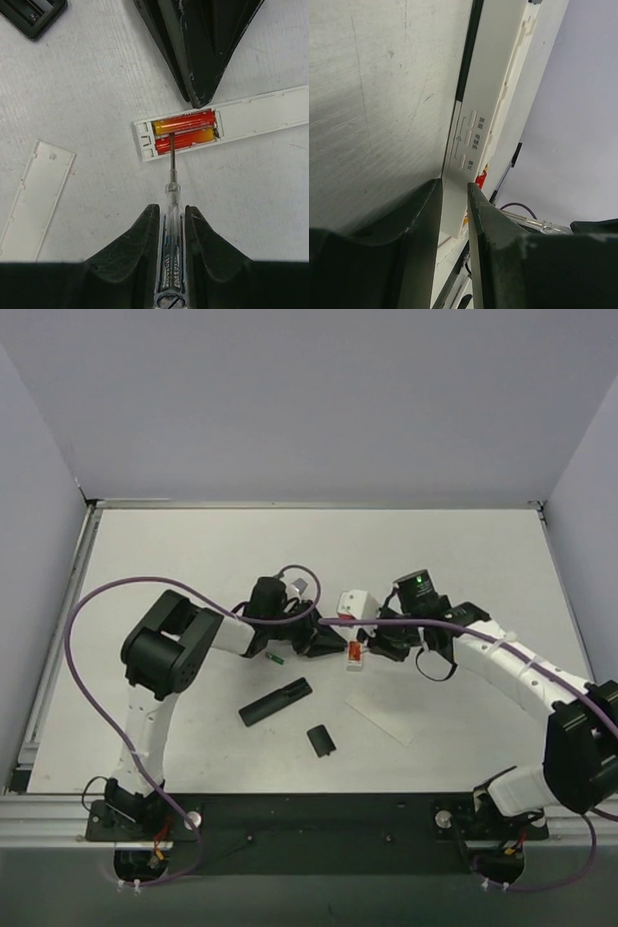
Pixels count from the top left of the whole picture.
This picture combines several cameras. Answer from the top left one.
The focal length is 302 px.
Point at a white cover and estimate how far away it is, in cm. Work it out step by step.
Location: (34, 199)
Endpoints: (15, 198), (53, 213)
Span in the image = sqrt((53 - 15)^2 + (213 - 198)^2) = 41 px
Physical span: about 2.9 cm
Distance from the camera = focal length * physical span / span in the image = 302 * 2.9 / 41 = 21.4 cm
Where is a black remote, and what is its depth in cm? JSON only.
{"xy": [26, 8], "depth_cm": 19.3}
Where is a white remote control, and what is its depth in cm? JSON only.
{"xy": [271, 115], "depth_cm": 24.8}
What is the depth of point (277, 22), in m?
0.235
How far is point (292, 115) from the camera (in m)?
0.252
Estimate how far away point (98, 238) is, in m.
0.239
